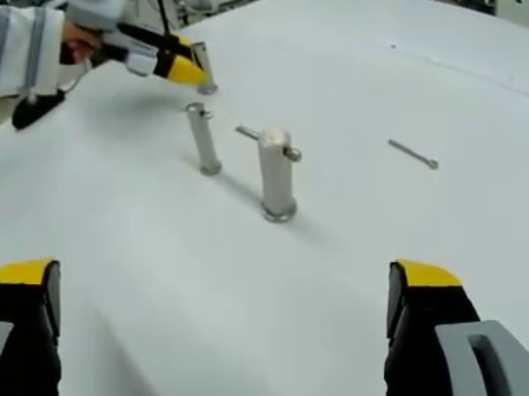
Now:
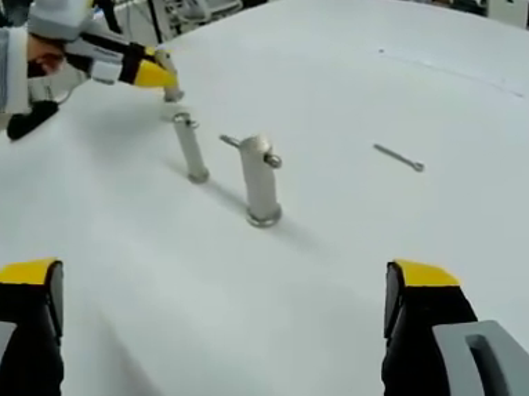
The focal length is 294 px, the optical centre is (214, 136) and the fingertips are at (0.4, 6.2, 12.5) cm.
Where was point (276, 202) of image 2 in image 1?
[292, 196]
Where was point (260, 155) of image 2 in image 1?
[278, 148]
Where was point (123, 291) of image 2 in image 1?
[130, 287]
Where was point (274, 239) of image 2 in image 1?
[286, 235]
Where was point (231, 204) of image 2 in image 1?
[244, 198]
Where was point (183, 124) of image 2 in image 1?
[196, 115]
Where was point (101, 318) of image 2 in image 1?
[99, 317]
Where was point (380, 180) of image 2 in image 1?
[393, 176]
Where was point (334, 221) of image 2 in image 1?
[348, 217]
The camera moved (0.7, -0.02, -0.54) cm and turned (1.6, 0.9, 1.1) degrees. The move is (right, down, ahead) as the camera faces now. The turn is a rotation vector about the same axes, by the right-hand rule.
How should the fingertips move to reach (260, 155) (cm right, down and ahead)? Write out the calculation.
Match in image 1: (278, 148)
Lens distortion: small
With the camera's turn undone = (278, 148) rotated by (-1.6, -0.9, -1.1) degrees = (274, 155)
Disparity in x = 274 - 260 = 14 px
Pixels from centre = 274 - 214 = 60 px
Depth = (focal length × move right - pixels from centre × move ahead) / disparity = (294 × 0.7 - 60 × (-0.54)) / 14 = (205.8 - (-32.4)) / 14 = 238.2 / 14 = 17.0 cm
Right of the camera = (x - centre x) × depth / focal length = (260 - 214) × 17.0 / 294 = 2.7 cm
Down from the camera = (y - centre y) × depth / focal length = (155 - 136) × 17.0 / 294 = 1.1 cm
From the fingertips = (right, down, depth) - fingertips = (2.7, 1.1, 17.0) - (0.4, 6.2, 12.5) = (2.3, -5.1, 4.5) cm
Between the fingers? no
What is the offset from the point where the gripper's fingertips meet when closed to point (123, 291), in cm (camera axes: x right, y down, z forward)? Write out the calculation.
Match in image 1: (130, 287)
Lens distortion: too large to triangulate
Depth by eye ≈ 17.2 cm
Right of the camera ≈ -6.2 cm
Down from the camera ≈ 10.5 cm
From the fingertips = (right, down, depth) - fingertips = (-6.2, 10.5, 17.2) - (0.4, 6.2, 12.5) = (-6.6, 4.3, 4.7) cm
Between the fingers? no
